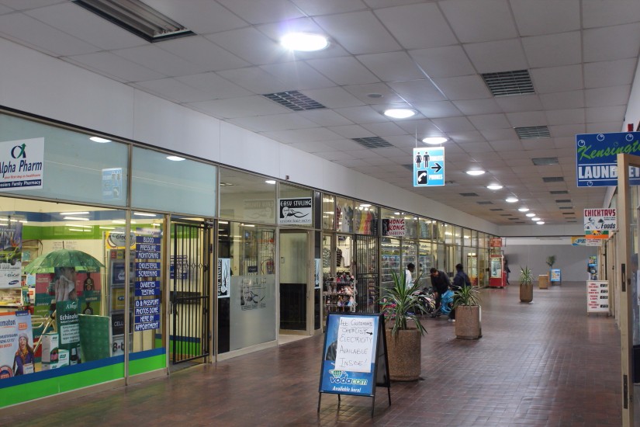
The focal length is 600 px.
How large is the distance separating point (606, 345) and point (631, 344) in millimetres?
7308

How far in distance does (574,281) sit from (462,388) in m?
39.5

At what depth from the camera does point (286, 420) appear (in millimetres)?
6066

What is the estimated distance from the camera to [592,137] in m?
6.24

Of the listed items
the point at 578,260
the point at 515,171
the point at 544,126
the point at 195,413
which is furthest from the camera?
the point at 578,260

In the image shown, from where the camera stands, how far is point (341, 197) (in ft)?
48.4

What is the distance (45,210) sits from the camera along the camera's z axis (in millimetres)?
6836

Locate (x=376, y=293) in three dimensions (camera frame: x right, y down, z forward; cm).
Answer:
(156, 221, 1664)

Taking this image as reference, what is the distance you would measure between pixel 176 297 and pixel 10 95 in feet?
12.5

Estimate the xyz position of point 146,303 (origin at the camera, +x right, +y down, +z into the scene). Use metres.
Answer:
(-2.39, 1.24, 8.32)

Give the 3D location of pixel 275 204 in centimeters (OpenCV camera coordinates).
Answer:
(-86, -17, 1172)

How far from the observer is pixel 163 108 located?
28.6ft

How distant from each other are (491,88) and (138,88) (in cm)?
479

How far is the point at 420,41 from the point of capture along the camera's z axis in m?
6.48

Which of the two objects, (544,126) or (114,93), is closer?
(114,93)

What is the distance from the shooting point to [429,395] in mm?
7094

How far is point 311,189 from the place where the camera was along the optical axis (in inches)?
518

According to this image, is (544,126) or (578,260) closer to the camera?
(544,126)

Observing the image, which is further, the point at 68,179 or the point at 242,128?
the point at 242,128

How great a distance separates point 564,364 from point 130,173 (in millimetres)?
6890

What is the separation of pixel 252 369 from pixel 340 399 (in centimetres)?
240

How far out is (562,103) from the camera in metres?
8.95

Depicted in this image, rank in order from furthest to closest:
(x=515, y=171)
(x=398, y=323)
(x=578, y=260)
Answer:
(x=578, y=260) > (x=515, y=171) > (x=398, y=323)
